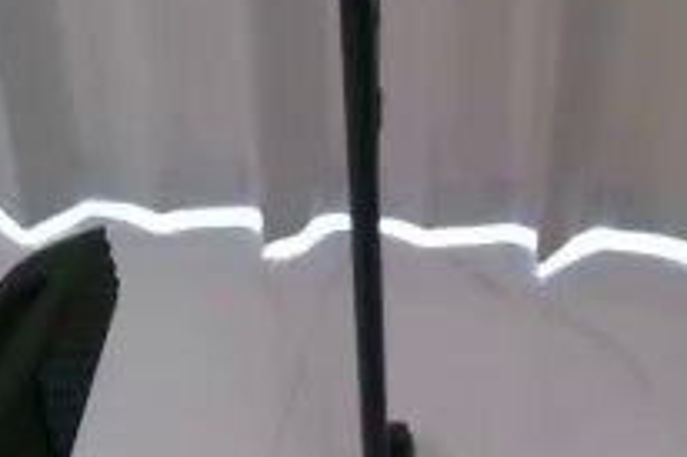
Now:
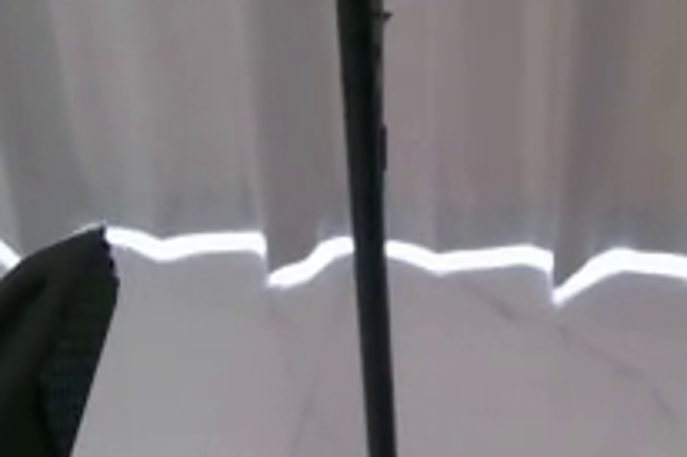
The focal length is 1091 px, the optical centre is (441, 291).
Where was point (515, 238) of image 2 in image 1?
[501, 217]
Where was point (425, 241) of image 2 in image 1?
[414, 218]
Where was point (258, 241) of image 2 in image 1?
[254, 216]
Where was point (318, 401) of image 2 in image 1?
[311, 366]
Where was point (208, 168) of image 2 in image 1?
[206, 145]
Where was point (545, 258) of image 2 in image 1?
[529, 236]
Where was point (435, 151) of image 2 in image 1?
[425, 132]
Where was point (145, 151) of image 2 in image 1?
[145, 128]
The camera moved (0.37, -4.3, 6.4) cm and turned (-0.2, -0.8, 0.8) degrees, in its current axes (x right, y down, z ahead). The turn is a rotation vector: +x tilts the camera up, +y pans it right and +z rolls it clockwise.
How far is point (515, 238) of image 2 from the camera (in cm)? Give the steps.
In image 1: (501, 217)
Lens distortion: small
With the camera's turn undone = (501, 217) rotated by (0.2, 0.8, -0.8) degrees = (515, 212)
Disparity in y = 212 - 238 = -26 px
Pixels from centre = 212 - 291 = -79 px
Depth = (focal length * move down - pixels from centre * move ahead) / disparity = (1091 * (-4.3) - (-79) * 6.4) / (-26) = (-4691.3 - (-505.6)) / (-26) = -4185.7 / (-26) = 161.0 cm
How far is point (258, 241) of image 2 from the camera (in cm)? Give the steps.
In image 1: (254, 216)
Lens distortion: small
With the camera's turn undone = (254, 216) rotated by (0.2, 0.8, -0.8) degrees = (269, 215)
Disparity in y = 215 - 241 = -26 px
Pixels from centre = 215 - 291 = -76 px
Depth = (focal length * move down - pixels from centre * move ahead) / disparity = (1091 * (-4.3) - (-76) * 6.4) / (-26) = (-4691.3 - (-486.4)) / (-26) = -4204.9 / (-26) = 161.7 cm
